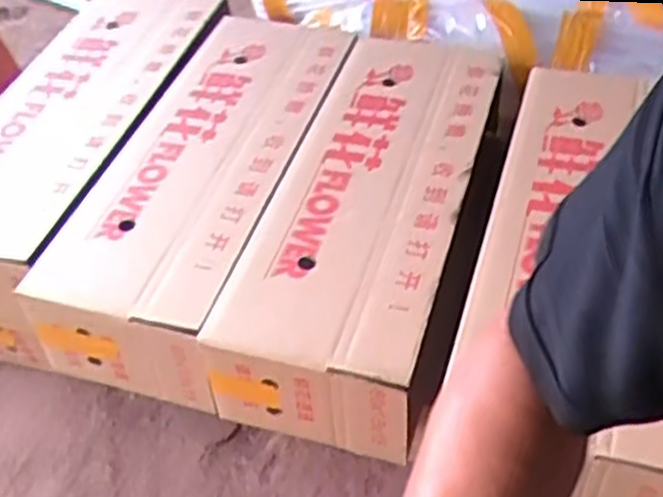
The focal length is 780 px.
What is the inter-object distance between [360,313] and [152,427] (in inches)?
17.10

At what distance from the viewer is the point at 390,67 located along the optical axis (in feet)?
4.13

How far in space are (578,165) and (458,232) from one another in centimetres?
20.6

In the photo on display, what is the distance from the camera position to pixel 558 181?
98.3 centimetres

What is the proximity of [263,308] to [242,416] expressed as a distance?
0.14m

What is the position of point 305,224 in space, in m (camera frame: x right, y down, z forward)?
(-0.032, -0.030, 0.940)

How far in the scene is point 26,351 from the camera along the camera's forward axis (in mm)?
1158

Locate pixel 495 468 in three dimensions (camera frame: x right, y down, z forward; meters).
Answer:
(0.081, 0.109, 0.381)

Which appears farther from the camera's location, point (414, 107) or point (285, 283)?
point (414, 107)

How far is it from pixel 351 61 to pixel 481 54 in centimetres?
21.8

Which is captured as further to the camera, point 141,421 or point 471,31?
point 471,31

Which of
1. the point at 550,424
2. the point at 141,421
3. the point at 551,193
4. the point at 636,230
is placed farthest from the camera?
the point at 141,421

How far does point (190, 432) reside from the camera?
3.518 feet

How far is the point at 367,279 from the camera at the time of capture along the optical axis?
86.0 cm

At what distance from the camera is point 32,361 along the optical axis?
1200 millimetres

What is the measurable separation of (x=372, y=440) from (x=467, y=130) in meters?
0.47

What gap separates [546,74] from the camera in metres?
1.21

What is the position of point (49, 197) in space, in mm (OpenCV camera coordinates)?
(-368, -67, 1025)

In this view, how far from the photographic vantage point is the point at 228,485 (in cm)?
101.5

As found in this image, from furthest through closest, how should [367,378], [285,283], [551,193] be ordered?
[551,193], [285,283], [367,378]

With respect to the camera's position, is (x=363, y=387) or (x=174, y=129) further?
(x=174, y=129)

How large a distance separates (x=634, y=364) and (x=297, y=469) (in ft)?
2.52

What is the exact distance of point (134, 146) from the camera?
1169 millimetres
